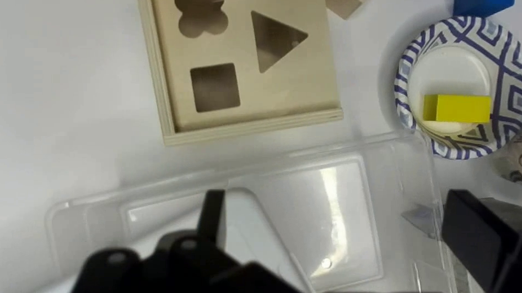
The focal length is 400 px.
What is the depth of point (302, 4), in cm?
32.0
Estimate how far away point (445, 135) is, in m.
0.459
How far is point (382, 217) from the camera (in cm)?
46.2
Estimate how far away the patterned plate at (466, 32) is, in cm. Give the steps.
Actual size ≈ 15.0 cm
Edge pixels: (416, 38), (514, 136)
Size in pixels = √((514 - 416)² + (136 - 38)²) = 139 px
Distance from the camera = focal length · actual size / size in pixels = 400 · 15.0 / 139 = 43.2 cm
